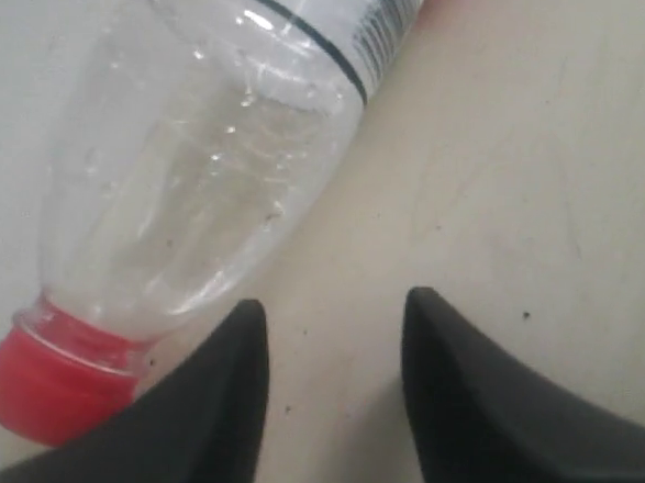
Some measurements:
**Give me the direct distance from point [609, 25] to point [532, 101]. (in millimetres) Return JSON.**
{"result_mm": 28}

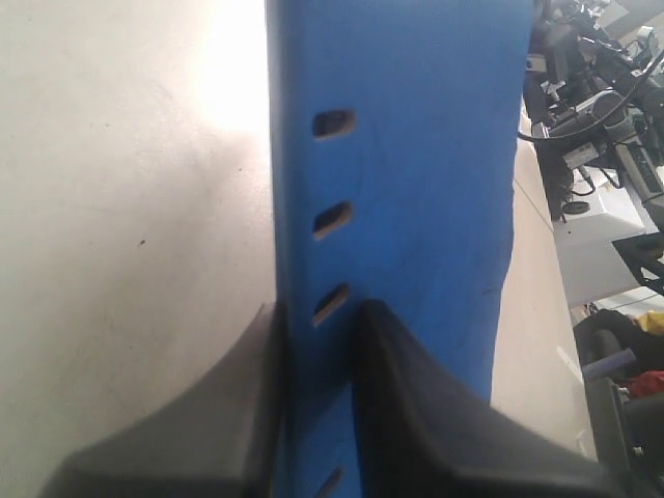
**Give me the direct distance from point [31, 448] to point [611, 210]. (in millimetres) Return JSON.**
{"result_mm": 1147}

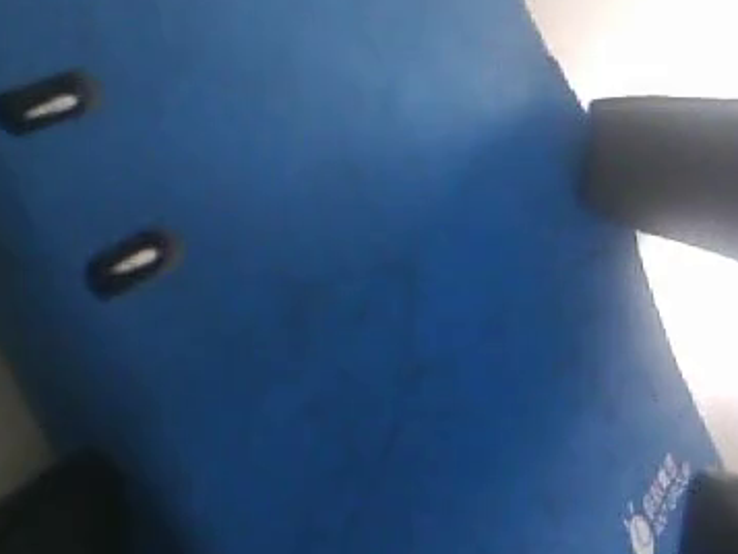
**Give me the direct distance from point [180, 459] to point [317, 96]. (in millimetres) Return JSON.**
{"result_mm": 60}

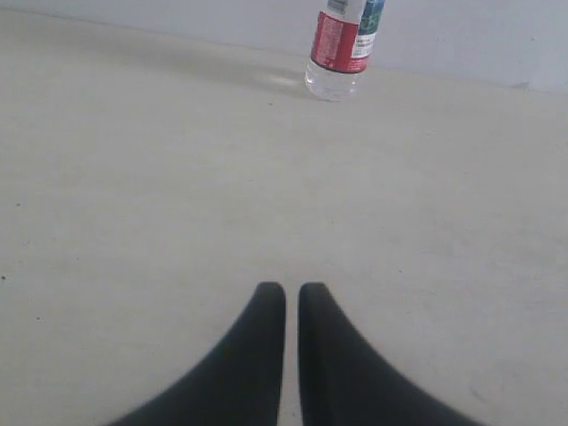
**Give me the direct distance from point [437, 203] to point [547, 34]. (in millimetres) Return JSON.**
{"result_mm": 383}

